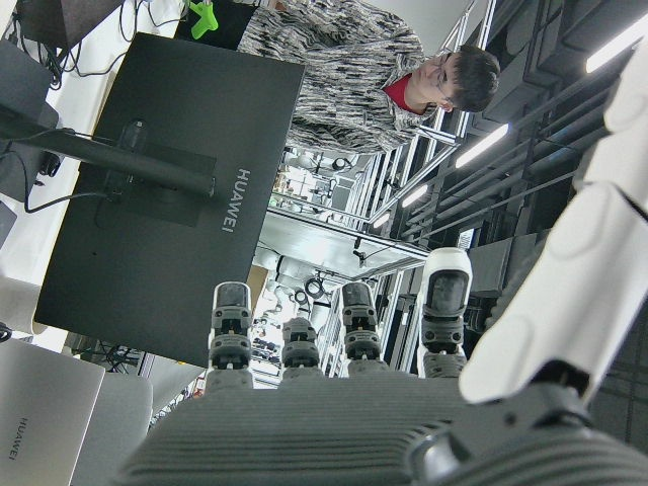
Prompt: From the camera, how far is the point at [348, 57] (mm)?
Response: ~1686mm

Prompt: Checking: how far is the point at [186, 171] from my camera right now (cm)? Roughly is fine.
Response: ~68cm

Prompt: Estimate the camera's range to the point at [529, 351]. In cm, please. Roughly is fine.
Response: ~9cm

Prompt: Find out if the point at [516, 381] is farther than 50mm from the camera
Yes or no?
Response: yes

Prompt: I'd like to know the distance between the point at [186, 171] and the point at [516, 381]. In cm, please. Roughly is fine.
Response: ~65cm

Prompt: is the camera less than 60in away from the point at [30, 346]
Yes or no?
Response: yes

